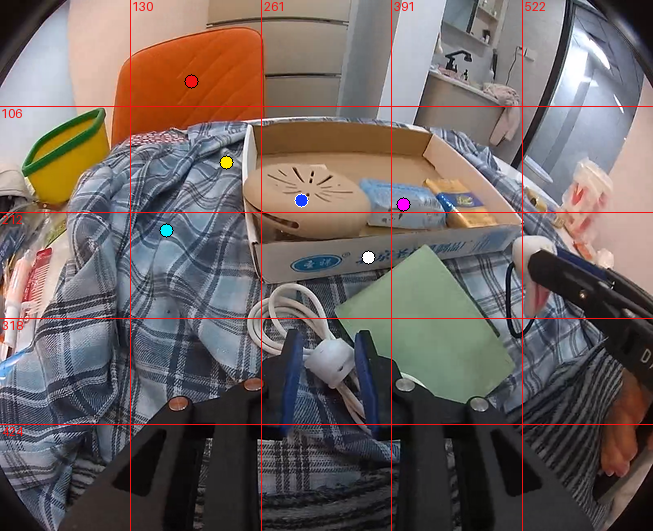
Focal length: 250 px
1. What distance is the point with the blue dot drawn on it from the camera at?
129 millimeters
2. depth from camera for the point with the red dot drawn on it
327 millimeters
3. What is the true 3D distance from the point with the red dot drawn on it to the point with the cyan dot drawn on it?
400 millimeters
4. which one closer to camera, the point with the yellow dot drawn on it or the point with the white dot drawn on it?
the point with the white dot drawn on it
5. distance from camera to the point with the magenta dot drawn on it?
192 millimeters
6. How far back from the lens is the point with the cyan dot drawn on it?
160 millimeters
